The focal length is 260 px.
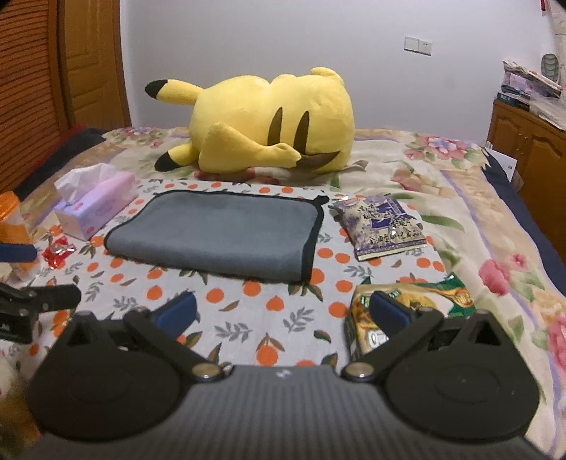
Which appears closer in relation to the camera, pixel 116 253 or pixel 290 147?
pixel 116 253

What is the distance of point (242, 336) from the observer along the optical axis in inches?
9.46

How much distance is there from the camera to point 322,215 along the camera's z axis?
391 mm

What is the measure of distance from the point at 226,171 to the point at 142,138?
0.517 m

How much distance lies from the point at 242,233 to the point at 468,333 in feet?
1.012

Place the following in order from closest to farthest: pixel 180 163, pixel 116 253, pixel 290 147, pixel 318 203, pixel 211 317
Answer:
pixel 211 317 → pixel 116 253 → pixel 318 203 → pixel 290 147 → pixel 180 163

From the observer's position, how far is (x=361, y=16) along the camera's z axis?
1053mm

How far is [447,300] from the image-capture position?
0.222m

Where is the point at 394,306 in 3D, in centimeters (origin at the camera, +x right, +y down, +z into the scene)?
(4.8, 3.2, 10.3)

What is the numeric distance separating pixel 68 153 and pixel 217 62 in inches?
43.90

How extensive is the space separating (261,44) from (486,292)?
63.07 inches

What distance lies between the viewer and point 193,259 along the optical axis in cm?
30.6

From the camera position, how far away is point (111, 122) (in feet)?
4.690

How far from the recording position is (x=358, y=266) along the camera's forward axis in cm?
32.1

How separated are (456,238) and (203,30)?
171.8cm

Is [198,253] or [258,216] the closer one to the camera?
[198,253]

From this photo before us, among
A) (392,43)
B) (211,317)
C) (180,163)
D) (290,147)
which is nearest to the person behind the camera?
(211,317)

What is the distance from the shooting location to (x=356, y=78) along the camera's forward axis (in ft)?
4.234

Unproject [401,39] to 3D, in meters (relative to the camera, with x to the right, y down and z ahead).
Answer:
(0.671, -1.109, 1.083)

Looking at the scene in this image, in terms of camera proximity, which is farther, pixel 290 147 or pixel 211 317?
pixel 290 147

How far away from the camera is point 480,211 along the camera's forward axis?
0.460 m

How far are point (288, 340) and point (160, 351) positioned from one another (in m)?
0.192

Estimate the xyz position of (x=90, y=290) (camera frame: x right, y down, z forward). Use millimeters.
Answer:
(-254, 76, 269)
